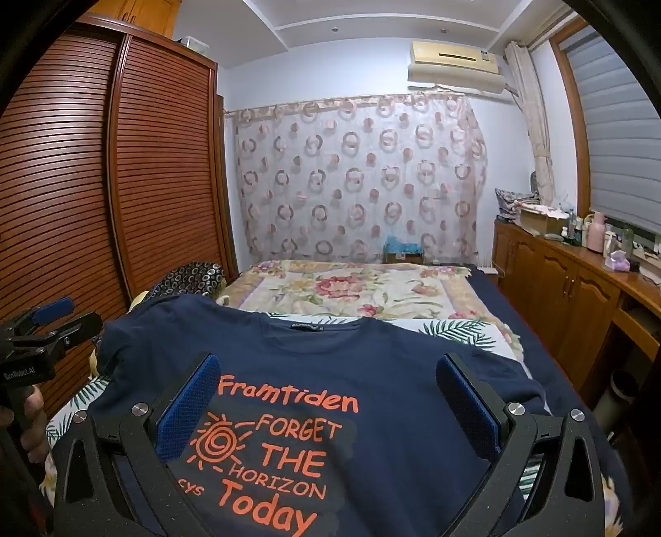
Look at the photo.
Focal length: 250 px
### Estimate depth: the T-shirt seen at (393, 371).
approximately 12.6 inches

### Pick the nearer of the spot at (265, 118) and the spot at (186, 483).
the spot at (186, 483)

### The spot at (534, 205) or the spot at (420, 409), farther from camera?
the spot at (534, 205)

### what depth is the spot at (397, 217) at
approximately 82.2 inches

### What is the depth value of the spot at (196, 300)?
approximately 17.5 inches

